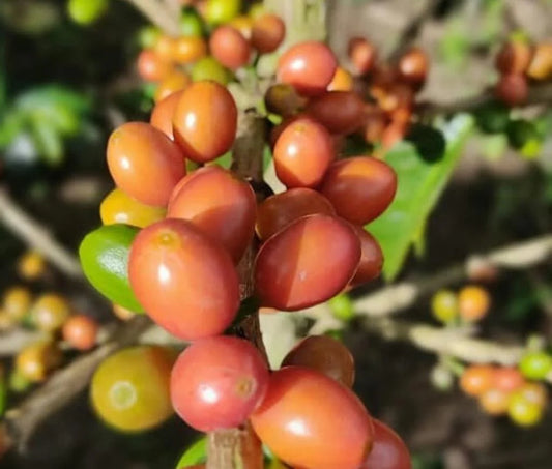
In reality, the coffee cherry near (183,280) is 16 millimeters wide.
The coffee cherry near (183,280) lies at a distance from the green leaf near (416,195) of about 134 millimeters.
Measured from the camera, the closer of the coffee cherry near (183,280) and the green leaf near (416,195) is the coffee cherry.
